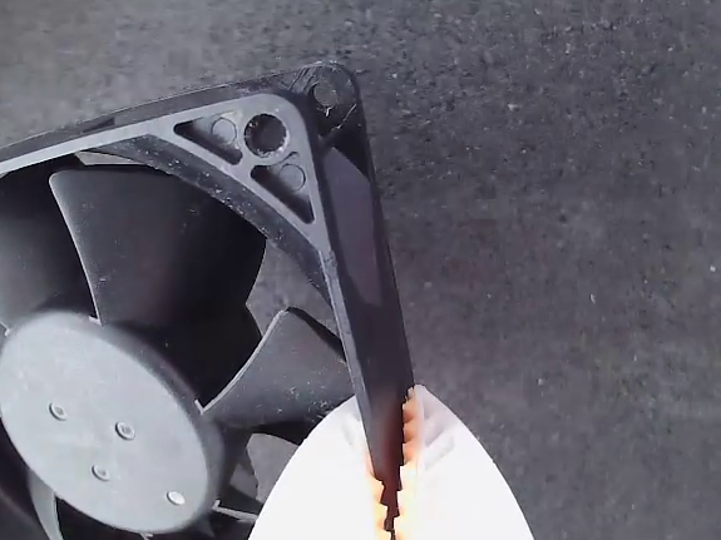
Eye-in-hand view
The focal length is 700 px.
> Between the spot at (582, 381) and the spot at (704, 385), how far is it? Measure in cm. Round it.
4 cm
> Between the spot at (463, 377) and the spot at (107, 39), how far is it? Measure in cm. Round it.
14 cm
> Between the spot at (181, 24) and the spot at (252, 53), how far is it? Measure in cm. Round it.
2 cm
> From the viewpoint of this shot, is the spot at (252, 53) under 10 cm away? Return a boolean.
False
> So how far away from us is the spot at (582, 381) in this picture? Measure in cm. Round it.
18 cm
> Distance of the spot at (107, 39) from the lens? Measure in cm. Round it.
18 cm
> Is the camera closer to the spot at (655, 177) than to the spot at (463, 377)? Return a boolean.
True
